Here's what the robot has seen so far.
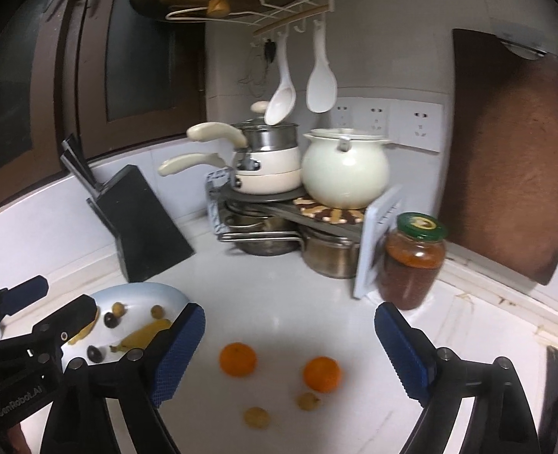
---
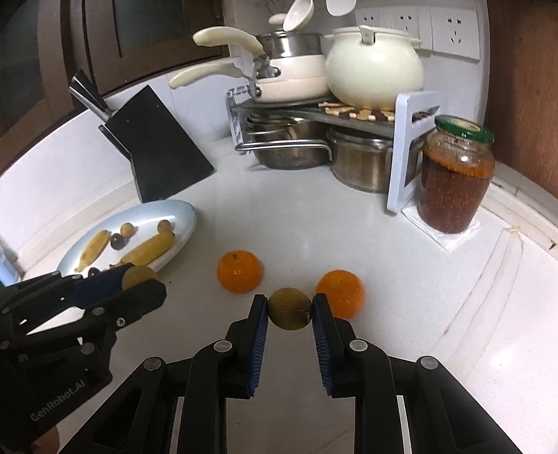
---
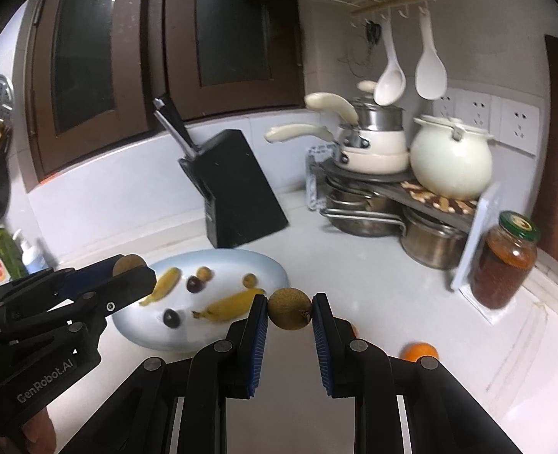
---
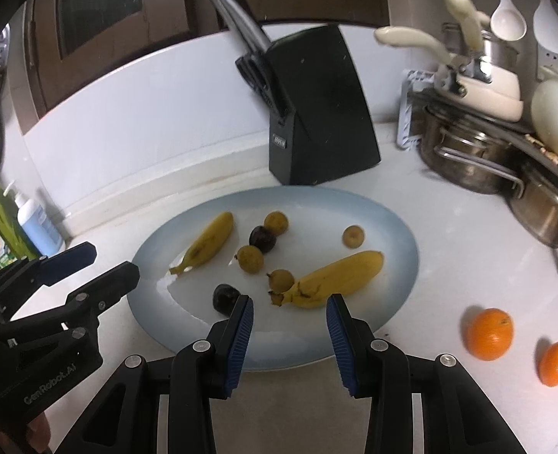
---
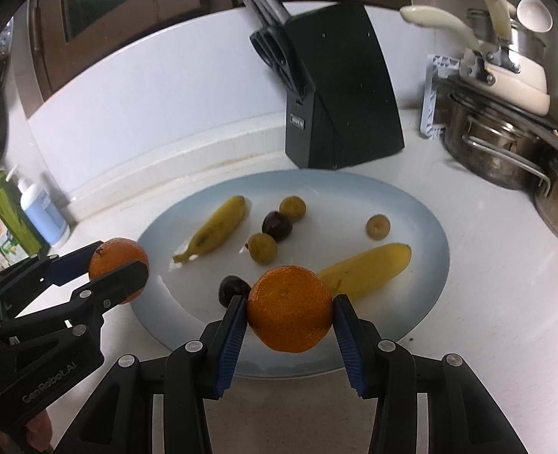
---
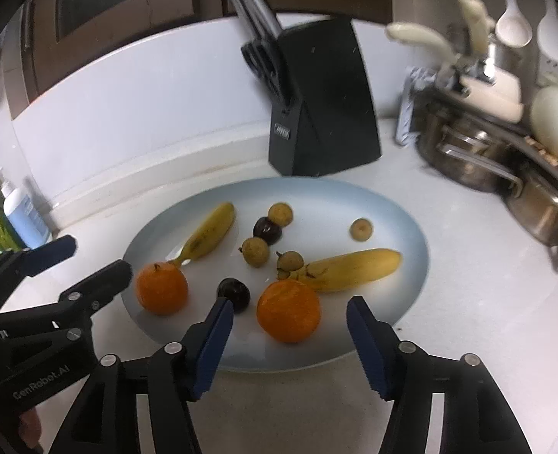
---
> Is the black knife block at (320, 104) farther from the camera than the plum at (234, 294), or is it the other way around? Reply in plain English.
Between the black knife block at (320, 104) and the plum at (234, 294), the greater distance from the camera belongs to the black knife block.
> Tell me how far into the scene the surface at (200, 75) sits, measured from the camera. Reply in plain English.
Measured from the camera, the surface at (200, 75) is 28.4 centimeters away.
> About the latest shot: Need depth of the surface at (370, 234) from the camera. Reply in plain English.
Seen from the camera, the surface at (370, 234) lies at a depth of 22.4 centimeters.
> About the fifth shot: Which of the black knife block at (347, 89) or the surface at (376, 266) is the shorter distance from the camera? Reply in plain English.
Between the black knife block at (347, 89) and the surface at (376, 266), the lens is nearest to the surface at (376, 266).
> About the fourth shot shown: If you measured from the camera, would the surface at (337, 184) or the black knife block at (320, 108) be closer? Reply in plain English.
For the surface at (337, 184) versus the black knife block at (320, 108), closer to the camera is the black knife block at (320, 108).
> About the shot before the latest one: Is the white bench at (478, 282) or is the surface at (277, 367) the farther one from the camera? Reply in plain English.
Of the white bench at (478, 282) and the surface at (277, 367), the more remote from the camera is the white bench at (478, 282).
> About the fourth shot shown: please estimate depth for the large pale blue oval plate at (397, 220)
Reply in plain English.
The large pale blue oval plate at (397, 220) appears at a camera distance of 23.1 centimeters.
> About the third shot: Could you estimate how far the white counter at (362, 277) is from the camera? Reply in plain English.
The distance from the camera to the white counter at (362, 277) is 37.6 centimeters.
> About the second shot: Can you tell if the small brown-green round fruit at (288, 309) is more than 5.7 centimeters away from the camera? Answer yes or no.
Yes.
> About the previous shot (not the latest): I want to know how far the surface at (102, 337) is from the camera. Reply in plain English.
The surface at (102, 337) sits 17.4 centimeters from the camera.
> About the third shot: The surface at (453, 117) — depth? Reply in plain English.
The depth of the surface at (453, 117) is 35.4 centimeters.
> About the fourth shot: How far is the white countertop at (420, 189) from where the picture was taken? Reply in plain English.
The photo places the white countertop at (420, 189) at a depth of 31.3 centimeters.
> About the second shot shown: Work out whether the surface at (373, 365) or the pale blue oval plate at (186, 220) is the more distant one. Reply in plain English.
Seen from the camera, of the surface at (373, 365) and the pale blue oval plate at (186, 220) the further one is the pale blue oval plate at (186, 220).
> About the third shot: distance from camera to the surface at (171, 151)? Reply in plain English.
By my estimate, the surface at (171, 151) is 45.2 centimeters from the camera.
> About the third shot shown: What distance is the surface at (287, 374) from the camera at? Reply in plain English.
The distance between the camera and the surface at (287, 374) comes out to 24.1 centimeters.
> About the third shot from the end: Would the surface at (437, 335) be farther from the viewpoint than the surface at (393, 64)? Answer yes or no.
No.
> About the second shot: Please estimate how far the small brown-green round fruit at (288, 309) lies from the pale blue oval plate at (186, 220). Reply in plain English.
The estimated distance from the pale blue oval plate at (186, 220) to the small brown-green round fruit at (288, 309) is 28.1 centimeters.
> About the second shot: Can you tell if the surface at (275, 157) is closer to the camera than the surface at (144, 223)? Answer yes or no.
No.
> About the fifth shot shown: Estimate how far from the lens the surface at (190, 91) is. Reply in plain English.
The estimated depth of the surface at (190, 91) from the camera is 29.3 centimeters.
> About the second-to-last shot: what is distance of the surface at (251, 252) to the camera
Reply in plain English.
The depth of the surface at (251, 252) is 20.0 centimeters.
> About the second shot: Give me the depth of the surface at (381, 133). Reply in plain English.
From the lens, the surface at (381, 133) is about 25.3 centimeters away.
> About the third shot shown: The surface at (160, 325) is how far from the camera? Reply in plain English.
The surface at (160, 325) is at a depth of 30.8 centimeters.
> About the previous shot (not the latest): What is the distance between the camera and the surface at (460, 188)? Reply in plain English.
From the lens, the surface at (460, 188) is about 25.5 centimeters away.
